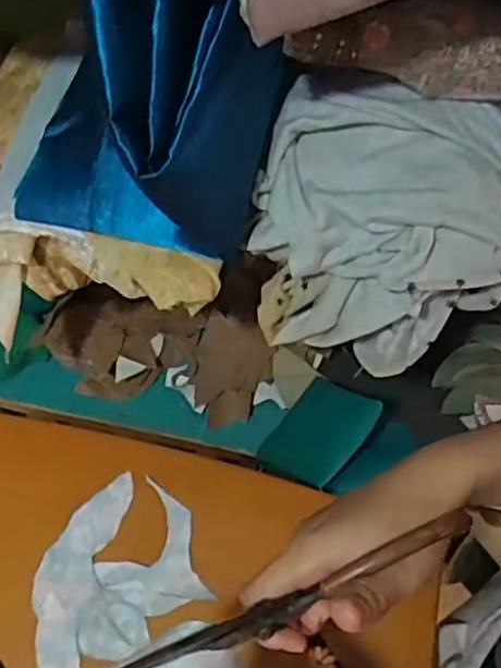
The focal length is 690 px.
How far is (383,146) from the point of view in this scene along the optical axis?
0.48 metres

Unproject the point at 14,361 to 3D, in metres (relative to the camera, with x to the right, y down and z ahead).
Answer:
(-0.271, 0.032, 0.791)

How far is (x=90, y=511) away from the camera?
59.7 cm

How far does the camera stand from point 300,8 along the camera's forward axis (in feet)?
1.16

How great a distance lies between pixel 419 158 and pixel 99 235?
241mm

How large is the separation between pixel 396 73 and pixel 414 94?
1.8 centimetres

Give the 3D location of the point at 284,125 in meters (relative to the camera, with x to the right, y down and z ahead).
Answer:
(0.024, -0.148, 0.495)

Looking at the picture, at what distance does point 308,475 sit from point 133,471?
0.630 ft

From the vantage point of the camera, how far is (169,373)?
0.78m

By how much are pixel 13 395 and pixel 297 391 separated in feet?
1.08

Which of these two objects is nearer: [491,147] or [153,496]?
[491,147]

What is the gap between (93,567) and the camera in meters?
0.57

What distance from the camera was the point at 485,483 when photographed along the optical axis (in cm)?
33.6

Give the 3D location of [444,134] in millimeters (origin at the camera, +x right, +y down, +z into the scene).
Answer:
(131, -134, 467)

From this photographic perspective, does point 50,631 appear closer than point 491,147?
No

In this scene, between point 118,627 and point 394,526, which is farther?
point 118,627

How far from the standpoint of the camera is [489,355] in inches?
27.38

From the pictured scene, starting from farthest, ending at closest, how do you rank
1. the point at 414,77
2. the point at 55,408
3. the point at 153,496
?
the point at 55,408 → the point at 153,496 → the point at 414,77

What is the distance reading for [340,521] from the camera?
1.085 feet

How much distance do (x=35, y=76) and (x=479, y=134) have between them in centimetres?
35.3

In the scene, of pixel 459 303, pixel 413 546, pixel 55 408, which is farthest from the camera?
pixel 55 408

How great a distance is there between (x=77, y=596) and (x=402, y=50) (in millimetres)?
481

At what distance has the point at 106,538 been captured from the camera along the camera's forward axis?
58.5cm
